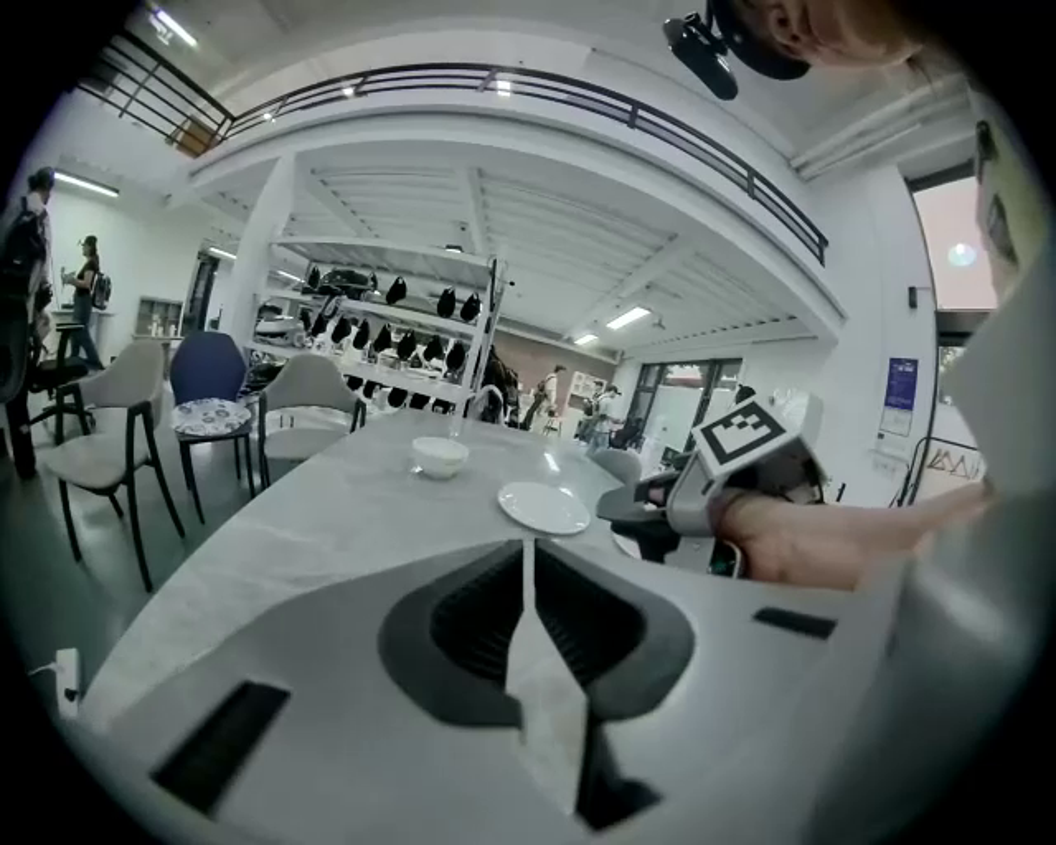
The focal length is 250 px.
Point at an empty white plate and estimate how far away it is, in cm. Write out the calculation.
Pixel: (545, 507)
Opposite edges: (497, 501), (590, 517)
Apparent span = √((590 − 497)² + (517 − 501)²) = 94 px
Actual span ≈ 15.5 cm
Depth = focal length × actual span / apparent span = 250 × 15.5 / 94 = 41.2 cm
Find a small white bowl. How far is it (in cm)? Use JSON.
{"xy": [439, 457], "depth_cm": 38.5}
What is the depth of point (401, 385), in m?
1.464
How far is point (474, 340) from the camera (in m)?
1.406
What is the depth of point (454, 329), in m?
1.381
